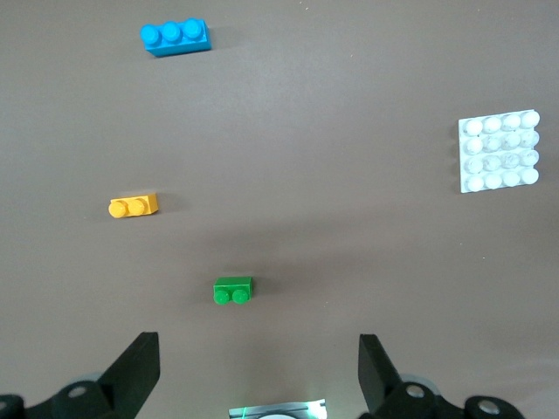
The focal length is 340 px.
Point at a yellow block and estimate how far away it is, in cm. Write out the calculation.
Position in the image: (134, 206)
Endpoints: (108, 210), (158, 203)
Span in pixels = √((158 − 108)² + (210 − 203)²) = 50 px
Physical span ≈ 7.9 cm
Depth = focal length × physical span ÷ span in pixels = 340 × 7.9 ÷ 50 = 53.7 cm
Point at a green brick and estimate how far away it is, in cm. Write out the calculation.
Position in the image: (232, 291)
Endpoints: (213, 291), (251, 290)
Span in pixels = √((251 − 213)² + (291 − 290)²) = 38 px
Physical span ≈ 6.5 cm
Depth = focal length × physical span ÷ span in pixels = 340 × 6.5 ÷ 38 = 58.2 cm
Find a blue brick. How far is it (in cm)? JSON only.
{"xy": [176, 36], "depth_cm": 49.6}
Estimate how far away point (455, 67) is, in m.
0.56
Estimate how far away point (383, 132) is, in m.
0.57
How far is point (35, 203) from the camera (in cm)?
58.6
